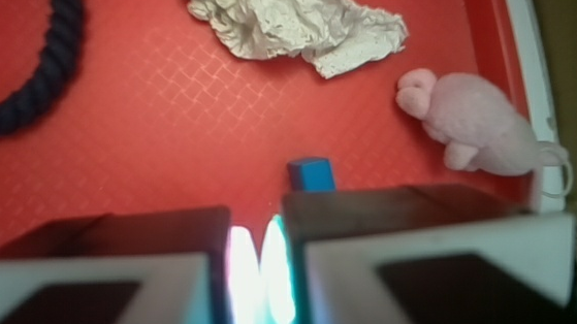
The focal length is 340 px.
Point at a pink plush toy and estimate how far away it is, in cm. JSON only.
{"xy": [466, 112], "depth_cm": 16.0}
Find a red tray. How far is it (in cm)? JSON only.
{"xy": [165, 123], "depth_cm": 17.4}
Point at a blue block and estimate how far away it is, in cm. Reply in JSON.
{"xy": [312, 174], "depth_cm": 15.7}
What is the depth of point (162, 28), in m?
0.180
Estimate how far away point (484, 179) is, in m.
0.189
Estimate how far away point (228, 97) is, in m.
0.180
